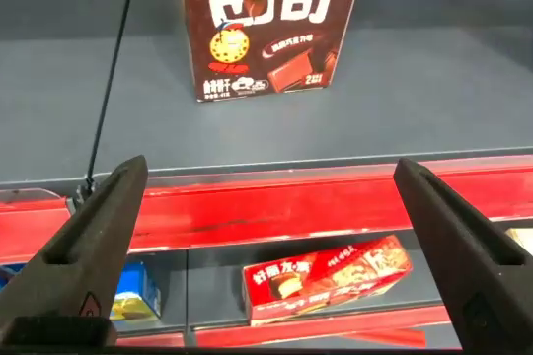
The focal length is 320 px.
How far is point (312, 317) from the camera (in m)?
0.527
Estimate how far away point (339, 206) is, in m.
0.191
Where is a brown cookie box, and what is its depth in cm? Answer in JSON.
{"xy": [266, 44], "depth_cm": 18.6}
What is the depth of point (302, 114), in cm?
20.8
